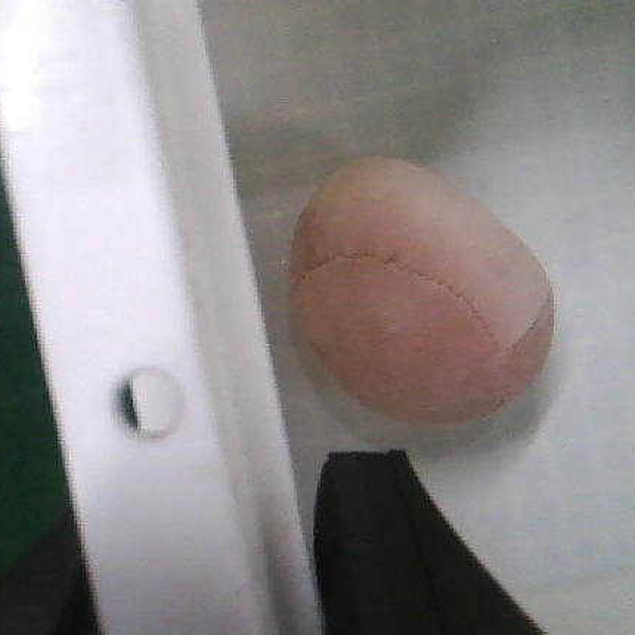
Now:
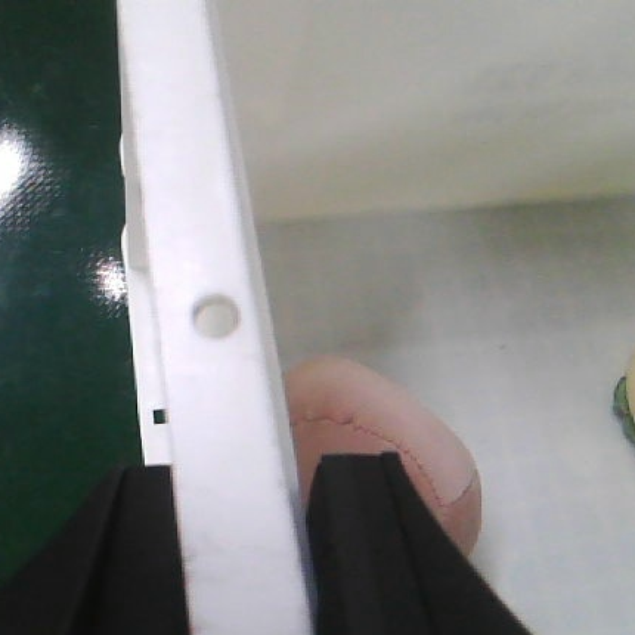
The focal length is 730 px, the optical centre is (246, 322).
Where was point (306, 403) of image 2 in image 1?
[343, 234]
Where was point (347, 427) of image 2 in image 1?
[391, 266]
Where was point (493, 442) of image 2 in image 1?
[578, 225]
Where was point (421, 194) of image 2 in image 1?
out of view
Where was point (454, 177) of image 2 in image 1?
out of view
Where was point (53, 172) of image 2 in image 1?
out of view
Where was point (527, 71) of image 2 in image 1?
out of view
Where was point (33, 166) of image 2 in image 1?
out of view
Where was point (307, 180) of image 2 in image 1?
out of view
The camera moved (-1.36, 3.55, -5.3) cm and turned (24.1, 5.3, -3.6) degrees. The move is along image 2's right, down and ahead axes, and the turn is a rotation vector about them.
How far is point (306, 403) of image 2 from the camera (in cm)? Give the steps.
In image 1: (343, 234)
Lens distortion: small
Corrected for the turn = (343, 234) rotated by (-24.1, -5.3, 3.6) degrees = (272, 552)
Shift in y = 552 - 403 = 149 px
Pixels from centre = 552 - 322 = 230 px
Depth = (focal length * move down - pixels from centre * move ahead) / shift = (730 * 3.55 - 230 * (-5.3)) / 149 = (2591.5 - (-1219)) / 149 = 3810.5 / 149 = 25.6 cm
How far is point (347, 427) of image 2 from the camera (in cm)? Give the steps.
In image 1: (391, 266)
Lens distortion: small
Corrected for the turn = (391, 266) rotated by (-24.1, -5.3, 3.6) degrees = (321, 590)
Shift in y = 590 - 427 = 163 px
Pixels from centre = 590 - 322 = 268 px
Depth = (focal length * move down - pixels from centre * move ahead) / shift = (730 * 3.55 - 268 * (-5.3)) / 163 = (2591.5 - (-1420.4)) / 163 = 4011.9 / 163 = 24.6 cm
